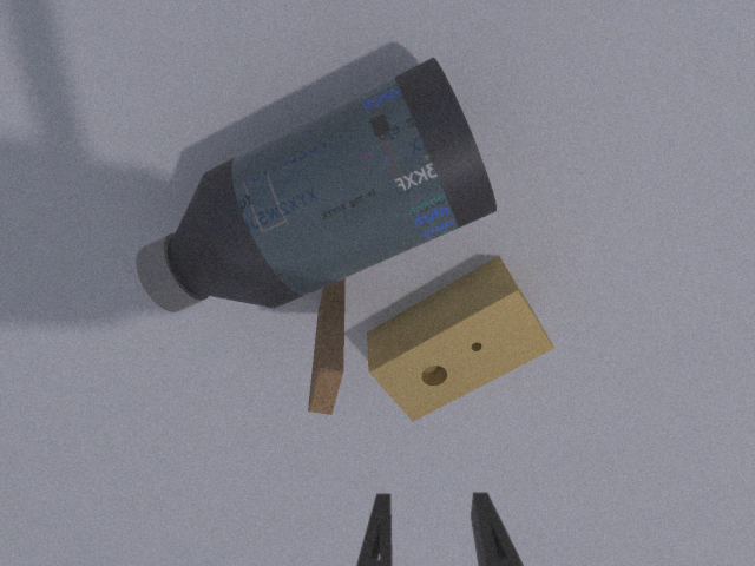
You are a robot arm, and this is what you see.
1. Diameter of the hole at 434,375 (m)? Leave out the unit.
0.012
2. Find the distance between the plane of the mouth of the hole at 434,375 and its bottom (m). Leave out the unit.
0.009
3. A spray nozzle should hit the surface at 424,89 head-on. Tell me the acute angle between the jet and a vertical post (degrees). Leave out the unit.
58
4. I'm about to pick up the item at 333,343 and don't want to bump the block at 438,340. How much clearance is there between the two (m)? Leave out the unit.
0.019
